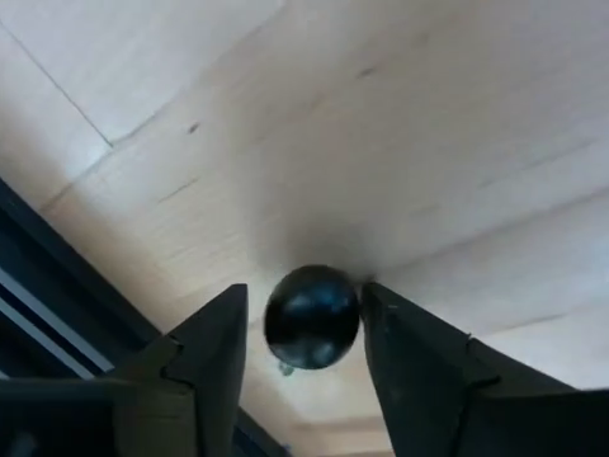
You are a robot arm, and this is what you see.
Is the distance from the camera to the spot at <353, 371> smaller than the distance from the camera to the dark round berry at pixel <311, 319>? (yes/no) No
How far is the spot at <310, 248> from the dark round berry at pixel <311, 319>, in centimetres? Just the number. 1.7
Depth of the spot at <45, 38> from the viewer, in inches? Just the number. 3.1
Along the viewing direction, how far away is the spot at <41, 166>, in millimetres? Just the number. 97
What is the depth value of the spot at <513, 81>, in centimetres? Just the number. 7.0
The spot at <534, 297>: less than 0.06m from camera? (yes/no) No
